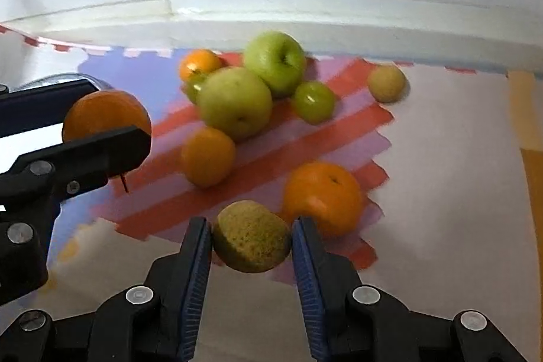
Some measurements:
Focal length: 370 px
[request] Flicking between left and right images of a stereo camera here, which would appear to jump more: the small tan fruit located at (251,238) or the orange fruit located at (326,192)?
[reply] the small tan fruit
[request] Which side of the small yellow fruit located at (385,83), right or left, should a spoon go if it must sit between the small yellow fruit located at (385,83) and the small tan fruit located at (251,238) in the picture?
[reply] left
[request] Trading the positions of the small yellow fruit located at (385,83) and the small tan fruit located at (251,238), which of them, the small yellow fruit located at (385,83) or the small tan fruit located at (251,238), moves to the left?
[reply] the small yellow fruit
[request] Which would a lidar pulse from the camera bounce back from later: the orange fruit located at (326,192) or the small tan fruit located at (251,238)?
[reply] the orange fruit
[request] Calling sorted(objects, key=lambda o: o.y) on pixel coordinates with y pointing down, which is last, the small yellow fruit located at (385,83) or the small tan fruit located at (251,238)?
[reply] the small tan fruit
